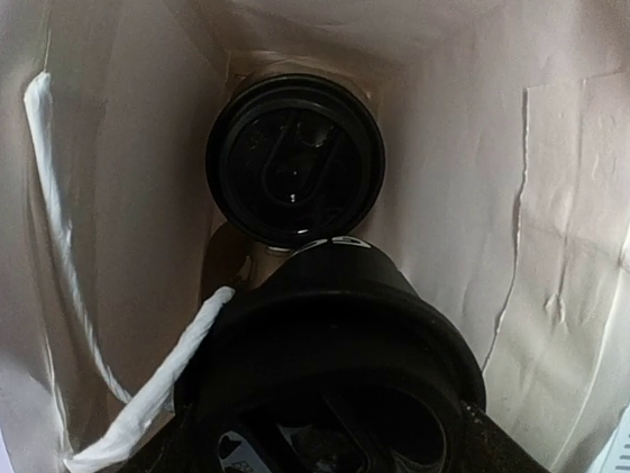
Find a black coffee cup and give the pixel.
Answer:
[329, 370]

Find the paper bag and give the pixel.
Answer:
(542,179)

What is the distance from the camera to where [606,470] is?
20.4 cm

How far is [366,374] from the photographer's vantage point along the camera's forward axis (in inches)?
2.86

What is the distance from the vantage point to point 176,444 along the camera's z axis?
0.075 m

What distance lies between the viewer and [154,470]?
6.4 cm

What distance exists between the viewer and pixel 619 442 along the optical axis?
20.1 cm

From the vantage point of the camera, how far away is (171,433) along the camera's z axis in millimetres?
78

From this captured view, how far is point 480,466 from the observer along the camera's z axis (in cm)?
6.9
